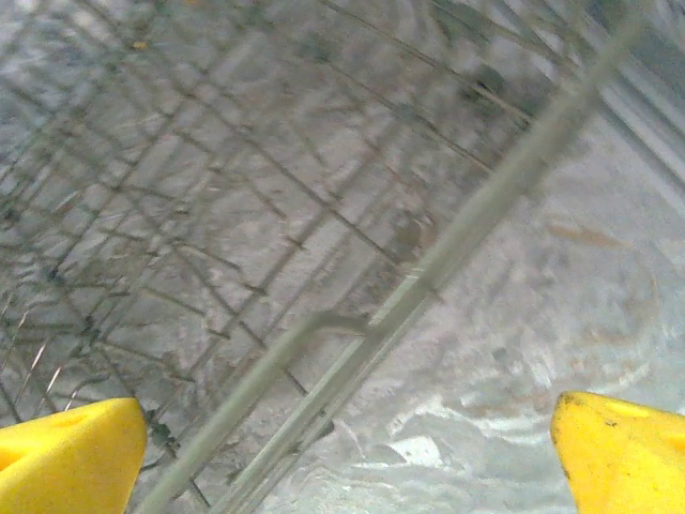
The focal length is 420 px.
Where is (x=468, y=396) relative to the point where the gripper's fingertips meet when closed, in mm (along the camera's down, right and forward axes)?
(60, 84, 191)

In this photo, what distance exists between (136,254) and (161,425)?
16.4cm

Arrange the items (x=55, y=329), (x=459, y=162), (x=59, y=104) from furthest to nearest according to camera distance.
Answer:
(x=59, y=104) > (x=55, y=329) > (x=459, y=162)

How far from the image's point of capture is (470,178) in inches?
12.44

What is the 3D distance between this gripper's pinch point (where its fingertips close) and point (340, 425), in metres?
0.233

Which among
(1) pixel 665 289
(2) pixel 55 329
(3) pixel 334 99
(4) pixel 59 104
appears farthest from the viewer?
(4) pixel 59 104

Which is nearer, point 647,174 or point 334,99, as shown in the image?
point 647,174

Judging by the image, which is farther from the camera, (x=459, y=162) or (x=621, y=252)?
(x=459, y=162)

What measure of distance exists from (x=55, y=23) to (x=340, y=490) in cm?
54.5

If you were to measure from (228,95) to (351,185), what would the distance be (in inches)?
6.78

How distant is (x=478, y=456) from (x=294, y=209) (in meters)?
0.234

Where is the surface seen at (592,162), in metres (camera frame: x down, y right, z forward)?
(-0.067, 0.174, 0.290)

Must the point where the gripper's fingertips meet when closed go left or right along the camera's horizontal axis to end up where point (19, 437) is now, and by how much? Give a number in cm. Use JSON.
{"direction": "left", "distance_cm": 5.8}

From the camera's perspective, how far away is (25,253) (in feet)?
1.533

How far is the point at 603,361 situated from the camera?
0.262m

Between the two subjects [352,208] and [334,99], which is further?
[334,99]

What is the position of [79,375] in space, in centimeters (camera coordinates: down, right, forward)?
(11.5, -25.7, 40.3)

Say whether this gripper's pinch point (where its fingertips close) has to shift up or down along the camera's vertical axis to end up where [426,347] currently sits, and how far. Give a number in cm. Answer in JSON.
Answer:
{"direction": "down", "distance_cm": 2.9}

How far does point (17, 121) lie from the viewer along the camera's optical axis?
0.517 meters

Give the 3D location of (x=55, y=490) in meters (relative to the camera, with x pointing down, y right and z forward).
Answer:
(0.038, -0.047, 0.067)

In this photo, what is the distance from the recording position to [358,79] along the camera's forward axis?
36.8cm

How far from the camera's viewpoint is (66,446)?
70 millimetres

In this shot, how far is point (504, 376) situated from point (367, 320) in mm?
106

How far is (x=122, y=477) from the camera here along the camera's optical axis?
86mm

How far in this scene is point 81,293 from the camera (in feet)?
1.394

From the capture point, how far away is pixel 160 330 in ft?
1.253

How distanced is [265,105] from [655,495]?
1.306 feet
